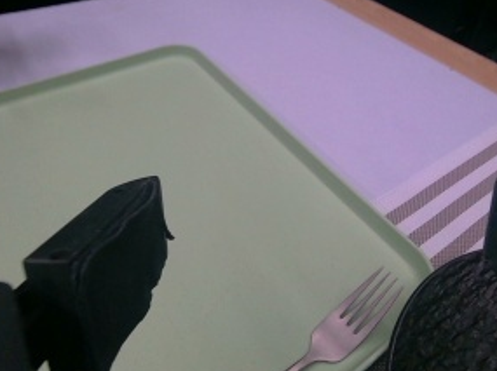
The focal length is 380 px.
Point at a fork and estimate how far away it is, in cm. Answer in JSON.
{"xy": [344, 330], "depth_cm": 22.5}
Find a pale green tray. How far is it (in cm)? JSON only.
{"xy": [281, 242], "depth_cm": 26.6}
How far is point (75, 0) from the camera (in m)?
0.58
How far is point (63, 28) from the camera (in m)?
0.48
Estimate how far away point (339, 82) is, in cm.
41.9
